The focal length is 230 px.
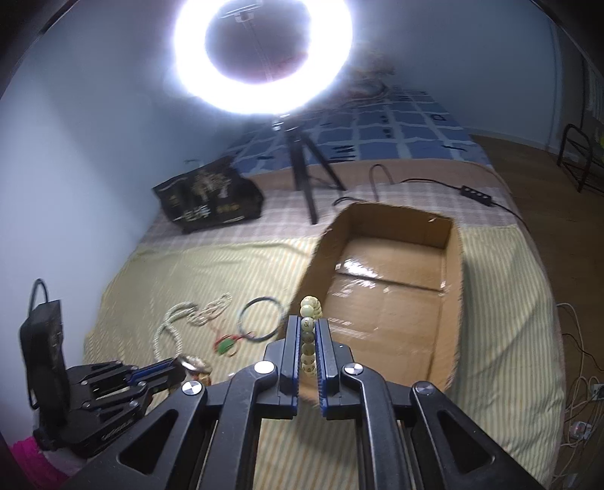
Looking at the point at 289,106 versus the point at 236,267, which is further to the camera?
the point at 236,267

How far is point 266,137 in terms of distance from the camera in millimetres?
879

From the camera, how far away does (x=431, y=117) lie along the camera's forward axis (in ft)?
2.322

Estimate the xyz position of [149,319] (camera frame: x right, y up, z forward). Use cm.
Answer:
(-31.1, -11.8, 38.5)

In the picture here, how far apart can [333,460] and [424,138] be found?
81.1cm

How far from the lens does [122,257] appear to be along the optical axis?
21.51 inches

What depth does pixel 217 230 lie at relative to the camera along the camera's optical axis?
1.648 feet

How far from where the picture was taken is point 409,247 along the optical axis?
1.073ft

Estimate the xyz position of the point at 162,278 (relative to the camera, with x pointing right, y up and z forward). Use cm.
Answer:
(-31.3, -3.7, 44.8)

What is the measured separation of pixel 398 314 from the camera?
0.893ft

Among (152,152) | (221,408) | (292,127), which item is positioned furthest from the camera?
(152,152)

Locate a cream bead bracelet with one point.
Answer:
(310,341)

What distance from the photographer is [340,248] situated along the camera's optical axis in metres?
0.347

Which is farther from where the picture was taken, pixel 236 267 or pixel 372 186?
pixel 372 186

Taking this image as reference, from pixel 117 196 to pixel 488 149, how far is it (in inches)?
75.27

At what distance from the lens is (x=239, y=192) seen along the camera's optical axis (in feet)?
1.441

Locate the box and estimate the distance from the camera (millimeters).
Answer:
(385, 302), 287 millimeters

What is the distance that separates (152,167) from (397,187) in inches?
29.35

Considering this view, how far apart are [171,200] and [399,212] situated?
0.484m
